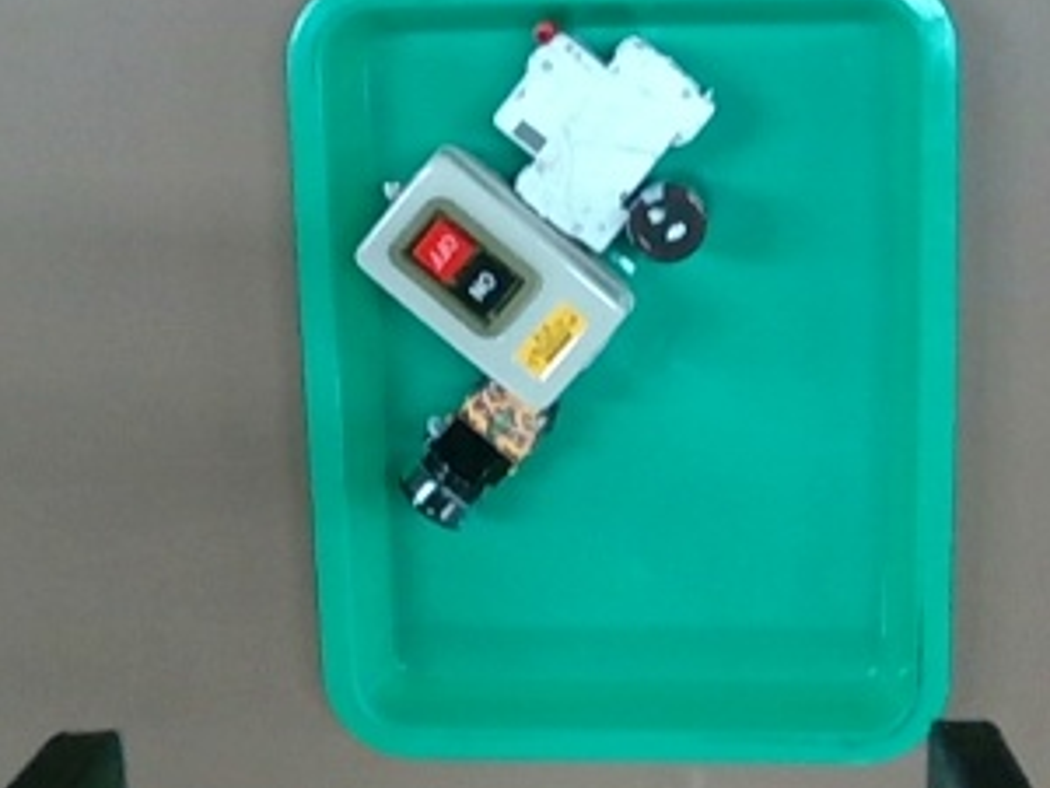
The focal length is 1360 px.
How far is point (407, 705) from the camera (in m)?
0.59
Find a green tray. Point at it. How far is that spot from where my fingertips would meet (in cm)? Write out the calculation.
Where the fingertips would meet: at (535, 752), depth: about 16.4 cm
Green tray: at (705, 576), depth: about 58.8 cm
Forward = object depth - fingertip depth = 58.8 - 16.4 = 42.4 cm
Right of the fingertips: about 4.7 cm
Down from the fingertips: about 8.4 cm
Distance = sqrt(forward^2 + right^2 + down^2) = sqrt(42.4^2 + 4.7^2 + 8.4^2) = 43.5 cm
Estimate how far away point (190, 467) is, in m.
0.60
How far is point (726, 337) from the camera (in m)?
0.57
